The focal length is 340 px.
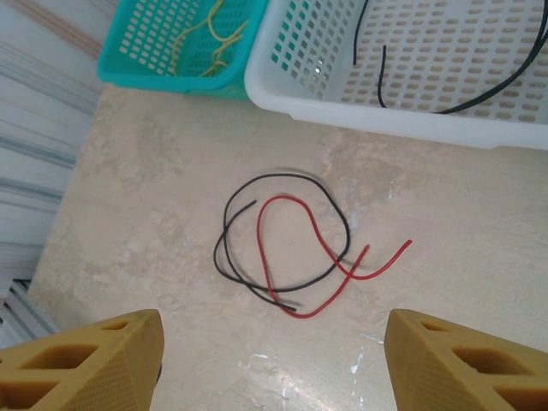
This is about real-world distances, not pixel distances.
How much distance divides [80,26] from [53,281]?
468 mm

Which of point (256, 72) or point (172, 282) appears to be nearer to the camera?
point (256, 72)

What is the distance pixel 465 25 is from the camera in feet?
1.003

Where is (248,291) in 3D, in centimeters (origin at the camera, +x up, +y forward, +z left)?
(-9.7, 37.2, 2.6)

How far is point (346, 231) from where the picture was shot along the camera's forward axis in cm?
32.9

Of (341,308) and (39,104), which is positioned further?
(39,104)

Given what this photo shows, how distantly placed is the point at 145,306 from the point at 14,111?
1.404 feet

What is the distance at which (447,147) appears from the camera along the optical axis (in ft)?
0.978

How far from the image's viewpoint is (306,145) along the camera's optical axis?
0.373 meters

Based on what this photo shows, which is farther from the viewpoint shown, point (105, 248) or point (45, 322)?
point (45, 322)

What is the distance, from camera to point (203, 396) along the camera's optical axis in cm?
37.2

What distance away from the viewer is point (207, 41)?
491 millimetres

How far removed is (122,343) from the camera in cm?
7.3

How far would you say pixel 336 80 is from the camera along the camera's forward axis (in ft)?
1.175

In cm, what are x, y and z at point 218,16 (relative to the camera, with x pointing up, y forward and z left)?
(27.3, 48.9, 7.8)

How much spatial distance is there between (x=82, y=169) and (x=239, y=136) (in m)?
0.347

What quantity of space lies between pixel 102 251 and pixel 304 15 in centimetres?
43.8
